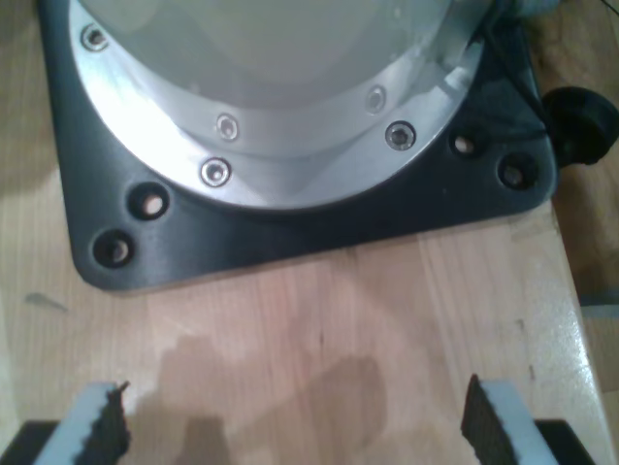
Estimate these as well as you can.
Identify the one closer to the camera: pixel (565, 247) or pixel (234, 57).
A: pixel (565, 247)
B: pixel (234, 57)
Answer:
B: pixel (234, 57)
How far away does pixel (527, 88) sit from the point where this was shot?
A: 1.7 inches
B: 4.3 inches
C: 2.7 inches
D: 6.7 inches
Answer:
D: 6.7 inches
Checking: how far is pixel (565, 343) from my camera right now?
A: 2.3 inches
B: 7.0 inches
C: 12.2 inches
D: 4.0 inches
Answer:
B: 7.0 inches
Pixel (125, 90): more than 10 inches from the lens or not?
A: No
B: Yes
Answer:
A: No
